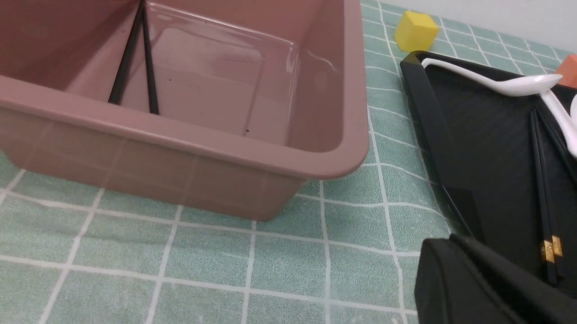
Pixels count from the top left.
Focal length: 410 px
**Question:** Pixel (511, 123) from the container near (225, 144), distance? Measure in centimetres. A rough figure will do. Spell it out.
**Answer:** Thirty-seven centimetres.

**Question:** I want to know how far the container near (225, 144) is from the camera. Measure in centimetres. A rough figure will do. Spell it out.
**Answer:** Eighteen centimetres.

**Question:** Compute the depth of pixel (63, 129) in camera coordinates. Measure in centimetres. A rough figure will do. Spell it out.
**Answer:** Twenty centimetres.

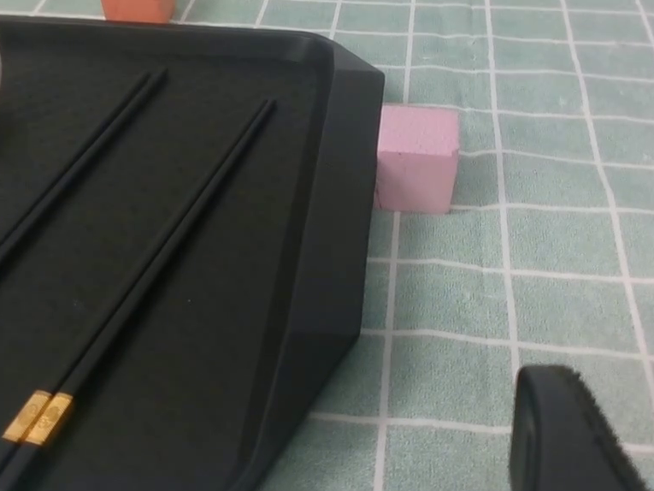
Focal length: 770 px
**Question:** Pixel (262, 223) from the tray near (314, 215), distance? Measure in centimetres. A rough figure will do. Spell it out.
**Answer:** Four centimetres.

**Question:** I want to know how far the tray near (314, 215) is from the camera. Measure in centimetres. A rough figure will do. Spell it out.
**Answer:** Thirty-three centimetres.

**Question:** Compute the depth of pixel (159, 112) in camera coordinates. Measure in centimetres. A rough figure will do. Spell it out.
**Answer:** Forty-four centimetres.

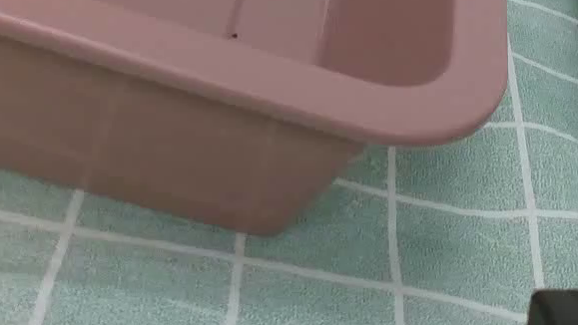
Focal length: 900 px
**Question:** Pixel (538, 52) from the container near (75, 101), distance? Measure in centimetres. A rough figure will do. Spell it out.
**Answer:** Twenty-two centimetres.

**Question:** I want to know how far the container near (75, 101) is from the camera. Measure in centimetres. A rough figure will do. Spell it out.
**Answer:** Twenty-one centimetres.

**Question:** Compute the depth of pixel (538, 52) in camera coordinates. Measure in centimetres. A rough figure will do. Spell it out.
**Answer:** Thirty-seven centimetres.

